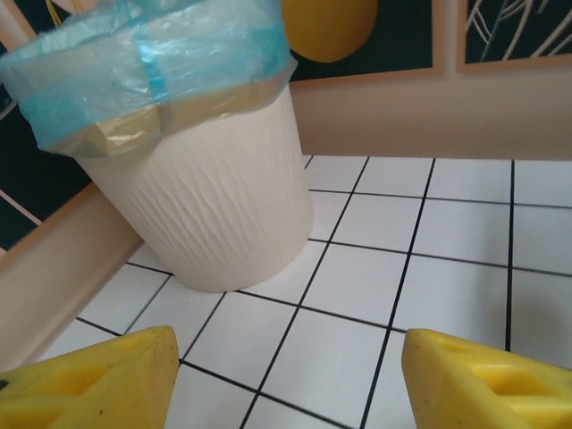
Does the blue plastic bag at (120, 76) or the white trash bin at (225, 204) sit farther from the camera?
The white trash bin
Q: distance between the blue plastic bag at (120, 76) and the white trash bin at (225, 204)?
Approx. 14.6 centimeters
